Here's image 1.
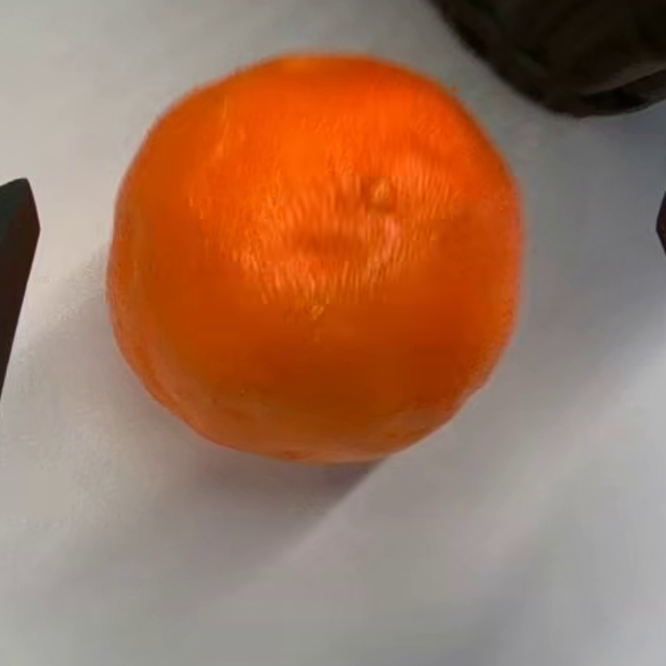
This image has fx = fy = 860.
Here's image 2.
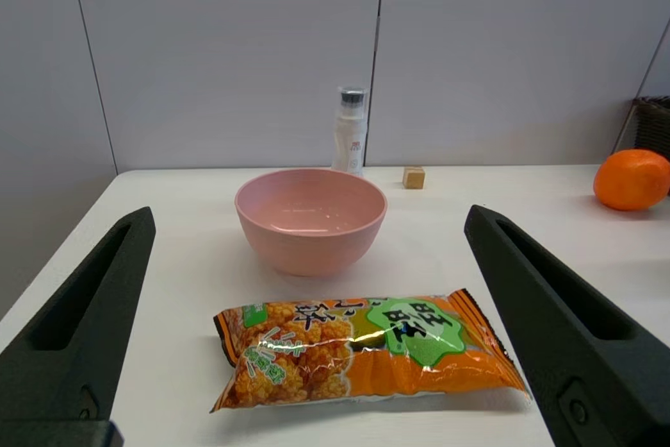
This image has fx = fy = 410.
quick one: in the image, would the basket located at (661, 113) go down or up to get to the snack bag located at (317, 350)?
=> Down.
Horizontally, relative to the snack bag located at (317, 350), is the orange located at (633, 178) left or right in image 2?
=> Right.
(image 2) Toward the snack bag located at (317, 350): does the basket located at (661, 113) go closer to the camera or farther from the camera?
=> Closer.
